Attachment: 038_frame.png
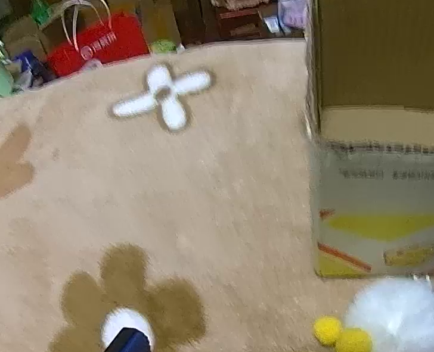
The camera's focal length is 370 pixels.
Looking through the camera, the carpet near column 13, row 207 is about 299 millimeters away.
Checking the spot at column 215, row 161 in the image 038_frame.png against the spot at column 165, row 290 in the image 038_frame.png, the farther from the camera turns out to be the spot at column 215, row 161 in the image 038_frame.png.
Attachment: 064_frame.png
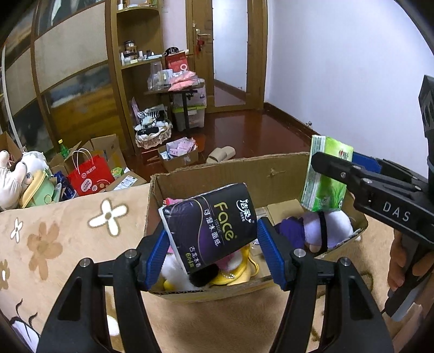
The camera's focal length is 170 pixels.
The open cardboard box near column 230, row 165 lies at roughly 215 millimeters from the camera.
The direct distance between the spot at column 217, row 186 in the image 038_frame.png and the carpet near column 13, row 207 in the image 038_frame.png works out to 195 millimeters.
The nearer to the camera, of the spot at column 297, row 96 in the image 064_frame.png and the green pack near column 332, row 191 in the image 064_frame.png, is the green pack near column 332, row 191 in the image 064_frame.png.
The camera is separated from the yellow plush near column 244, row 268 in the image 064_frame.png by 182 millimeters.
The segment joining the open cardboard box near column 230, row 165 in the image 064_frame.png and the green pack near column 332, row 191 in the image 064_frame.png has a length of 128 millimeters.
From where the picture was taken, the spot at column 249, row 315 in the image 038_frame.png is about 194 millimeters away.
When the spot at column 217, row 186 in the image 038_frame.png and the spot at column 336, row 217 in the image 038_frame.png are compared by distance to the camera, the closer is the spot at column 336, row 217 in the image 038_frame.png.
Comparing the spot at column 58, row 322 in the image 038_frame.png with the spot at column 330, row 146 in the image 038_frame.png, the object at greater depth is the spot at column 58, row 322 in the image 038_frame.png.
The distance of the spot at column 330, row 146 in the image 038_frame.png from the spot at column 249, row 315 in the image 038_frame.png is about 121 millimeters.
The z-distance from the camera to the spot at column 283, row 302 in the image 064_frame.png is 165 millimeters.
